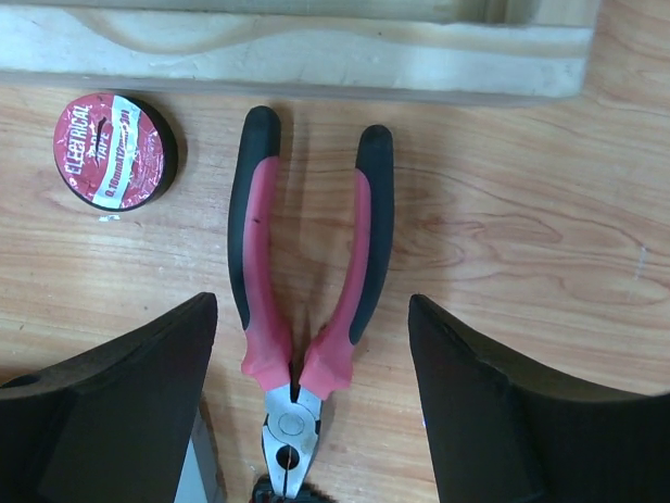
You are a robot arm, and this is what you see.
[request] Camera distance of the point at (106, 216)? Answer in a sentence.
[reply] The estimated depth of the point at (106, 216) from the camera is 0.170 metres.
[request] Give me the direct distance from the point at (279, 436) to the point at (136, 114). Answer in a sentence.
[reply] The point at (136, 114) lies at a distance from the point at (279, 436) of about 0.137 metres.
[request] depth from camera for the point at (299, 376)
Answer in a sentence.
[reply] The depth at the point at (299, 376) is 0.181 metres.
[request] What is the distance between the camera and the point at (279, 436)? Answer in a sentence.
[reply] In camera coordinates, the point at (279, 436) has a depth of 0.176 metres.
